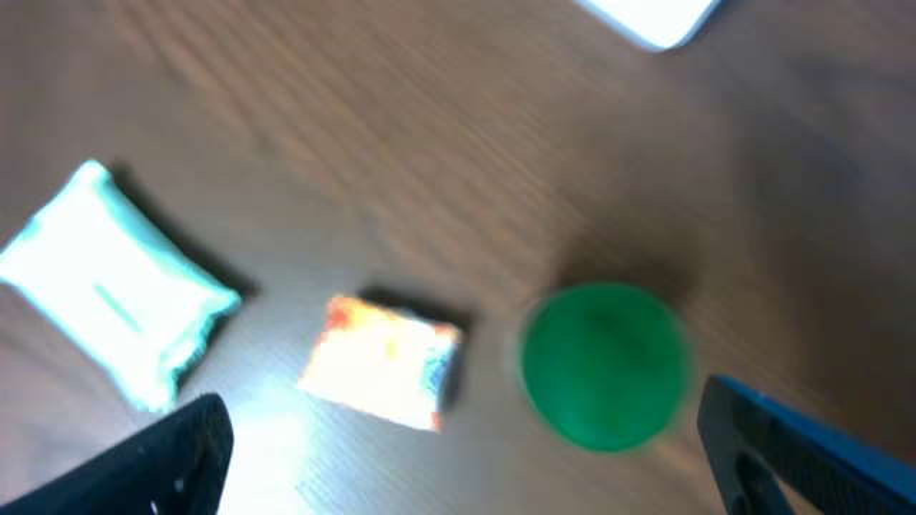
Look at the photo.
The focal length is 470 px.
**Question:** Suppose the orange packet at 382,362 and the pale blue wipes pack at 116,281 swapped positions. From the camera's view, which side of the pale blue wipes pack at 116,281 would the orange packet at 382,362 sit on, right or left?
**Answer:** left

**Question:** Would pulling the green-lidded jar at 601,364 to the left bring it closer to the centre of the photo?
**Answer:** yes

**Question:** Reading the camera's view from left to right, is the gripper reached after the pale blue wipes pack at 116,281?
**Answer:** yes

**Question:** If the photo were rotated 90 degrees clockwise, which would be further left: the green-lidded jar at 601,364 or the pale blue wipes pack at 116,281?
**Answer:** the green-lidded jar

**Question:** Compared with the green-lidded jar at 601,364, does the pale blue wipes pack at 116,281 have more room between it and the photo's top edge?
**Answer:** no

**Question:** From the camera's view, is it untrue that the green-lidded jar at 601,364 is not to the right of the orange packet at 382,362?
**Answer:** yes

